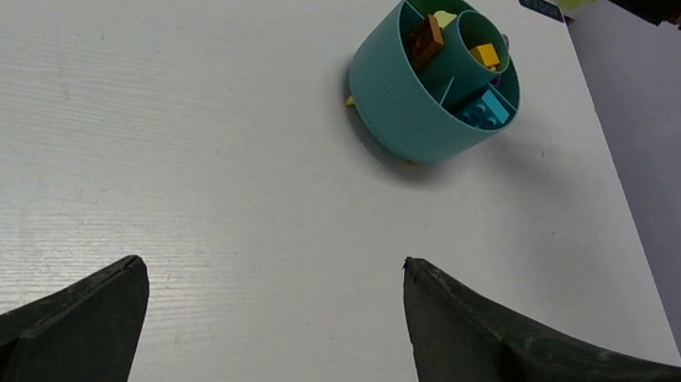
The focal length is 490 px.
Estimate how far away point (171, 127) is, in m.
0.384
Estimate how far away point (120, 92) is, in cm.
37.4
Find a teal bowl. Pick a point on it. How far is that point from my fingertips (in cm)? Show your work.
Where the fingertips would meet: pixel (273, 268), depth ≈ 14.9 cm
Teal bowl: pixel (403, 106), depth ≈ 42.3 cm
Ahead = object depth − fingertip depth = 42.3 − 14.9 = 27.4 cm
Right of the fingertips ≈ 10.4 cm
Down from the fingertips ≈ -11.0 cm
Total distance = √(ahead² + right² + down²) = √(27.4² + 10.4² + (-11.0)²) = 31.3 cm
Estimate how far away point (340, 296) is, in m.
0.407
